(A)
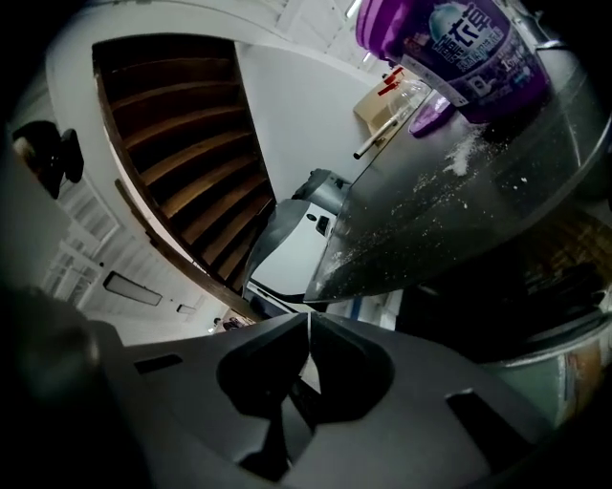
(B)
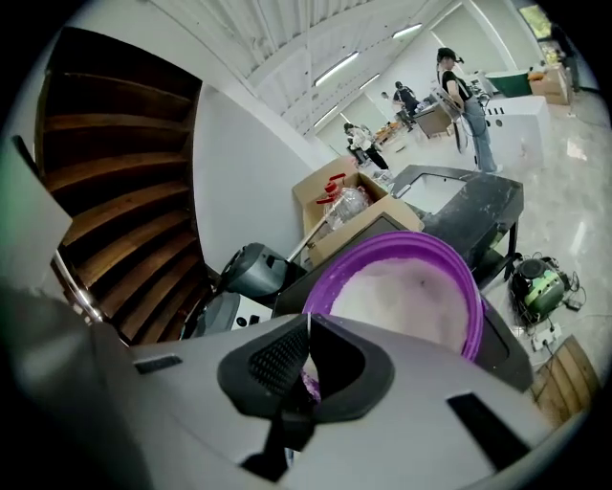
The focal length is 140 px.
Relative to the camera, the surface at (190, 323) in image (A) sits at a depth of 3.2 m.
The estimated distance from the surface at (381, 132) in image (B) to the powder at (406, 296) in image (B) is 6.5 m.
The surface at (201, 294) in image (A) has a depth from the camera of 3.7 m.
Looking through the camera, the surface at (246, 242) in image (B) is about 1.5 m away.
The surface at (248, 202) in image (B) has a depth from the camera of 1.3 m.
